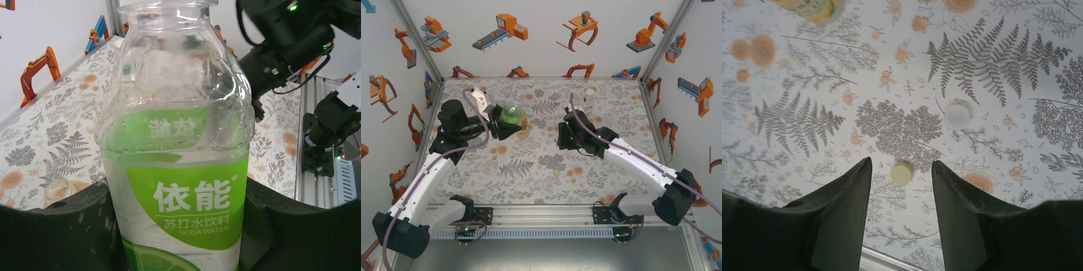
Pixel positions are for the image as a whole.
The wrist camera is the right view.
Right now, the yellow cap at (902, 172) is 6 in from the gripper tips.
